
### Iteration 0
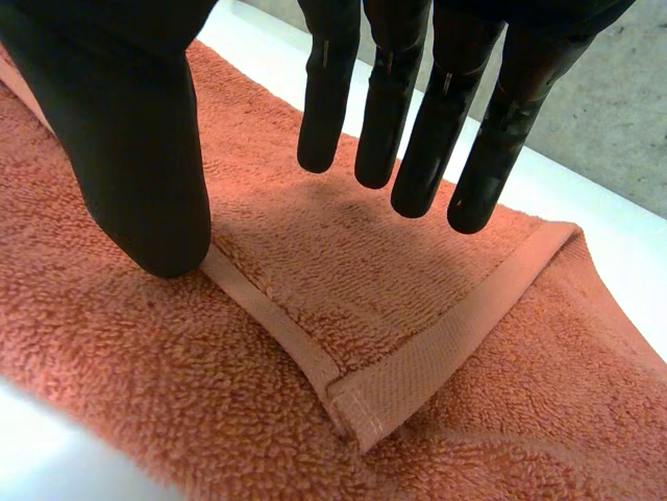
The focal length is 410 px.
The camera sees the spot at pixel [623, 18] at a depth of 0.446 m.
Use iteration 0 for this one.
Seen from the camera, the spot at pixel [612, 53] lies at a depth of 0.459 m.

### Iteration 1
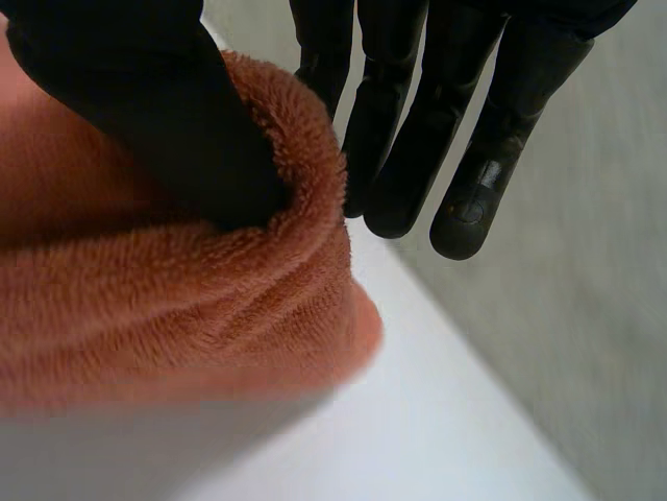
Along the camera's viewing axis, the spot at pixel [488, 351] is 0.564 m out.
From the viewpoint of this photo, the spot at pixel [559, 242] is 0.520 m away.
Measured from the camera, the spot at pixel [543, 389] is 0.536 m away.
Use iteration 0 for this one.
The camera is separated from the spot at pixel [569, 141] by 0.505 m.
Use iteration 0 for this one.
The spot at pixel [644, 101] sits 0.451 m from the camera.
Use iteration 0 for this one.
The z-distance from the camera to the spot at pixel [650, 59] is 0.439 m.
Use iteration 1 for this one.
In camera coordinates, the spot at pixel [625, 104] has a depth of 0.482 m.
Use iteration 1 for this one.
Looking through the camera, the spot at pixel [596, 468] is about 0.513 m away.
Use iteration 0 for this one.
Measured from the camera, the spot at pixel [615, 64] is 0.460 m away.
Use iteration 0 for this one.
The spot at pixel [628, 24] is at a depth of 0.445 m.
